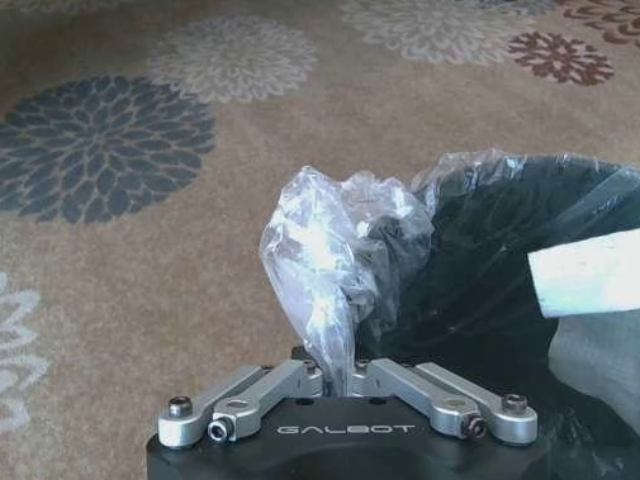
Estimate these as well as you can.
(1) Need depth of pixel (x=29, y=142) from the camera. I need it in m. Digits only.
Solution: 0.785
(2) which one closer to camera, pixel (x=109, y=436) or pixel (x=482, y=171)?
Solution: pixel (x=482, y=171)
(3) Depth reading at pixel (x=630, y=146)? I need it in m. Digits only.
Solution: 0.880
